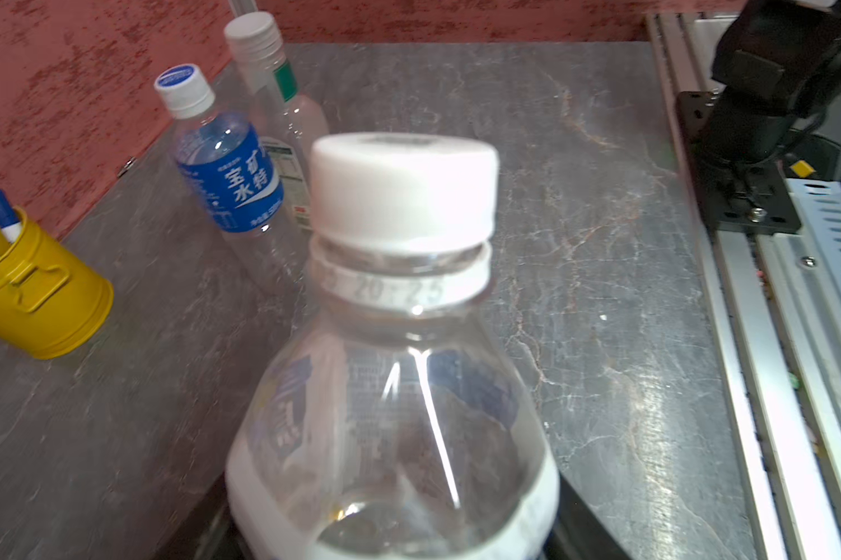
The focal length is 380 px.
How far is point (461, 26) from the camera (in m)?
0.70
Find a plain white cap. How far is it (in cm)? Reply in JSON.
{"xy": [253, 36], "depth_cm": 28.2}
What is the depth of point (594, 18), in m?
0.63
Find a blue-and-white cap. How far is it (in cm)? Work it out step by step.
Location: (183, 87)
Opposite edges: (164, 103), (205, 78)
Size in the image = sqrt((205 - 164)^2 + (103 - 78)^2) = 48 px
Physical size: about 3.0 cm
Depth = focal length * physical size / size in the image = 380 * 3.0 / 48 = 23.8 cm
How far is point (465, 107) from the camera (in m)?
0.53
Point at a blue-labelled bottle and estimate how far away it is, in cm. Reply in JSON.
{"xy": [227, 168], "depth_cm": 27.1}
